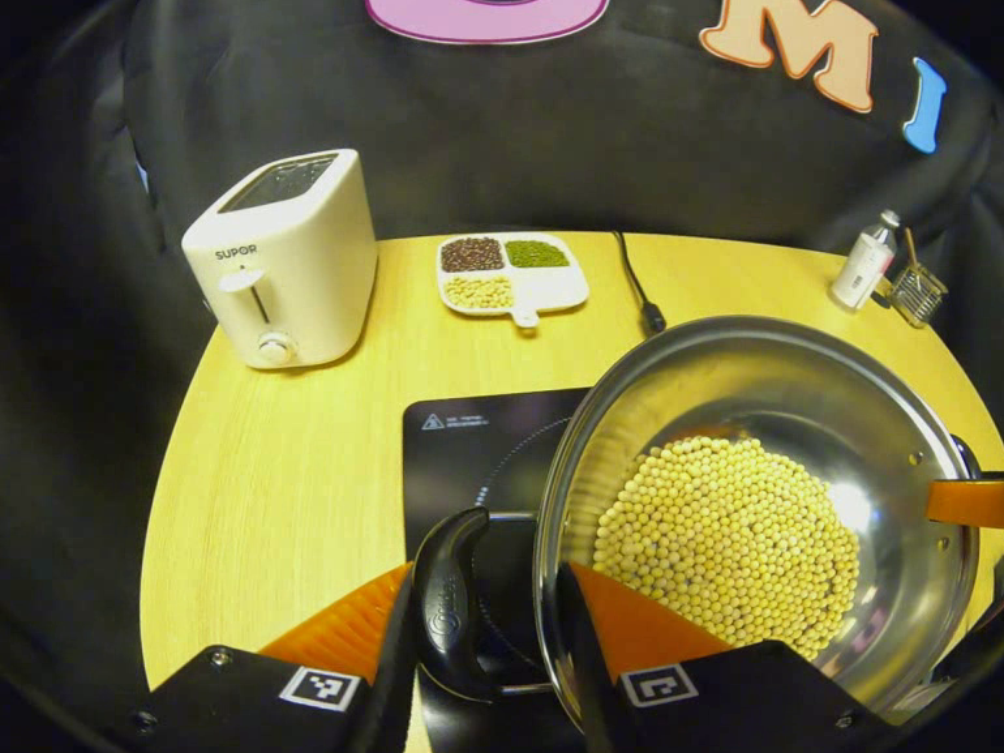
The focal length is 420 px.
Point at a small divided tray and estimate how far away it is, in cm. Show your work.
Pixel: (545, 287)
Edges: (437, 279), (584, 279)
Size in pixels = 584 - 437 = 147 px
Real size ~ 15.7 cm
Depth = focal length * real size / size in pixels = 420 * 15.7 / 147 = 44.9 cm
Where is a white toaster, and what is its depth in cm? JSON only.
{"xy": [278, 245], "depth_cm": 23.7}
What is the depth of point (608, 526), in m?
0.181
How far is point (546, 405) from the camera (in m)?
0.274
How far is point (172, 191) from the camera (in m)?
0.348
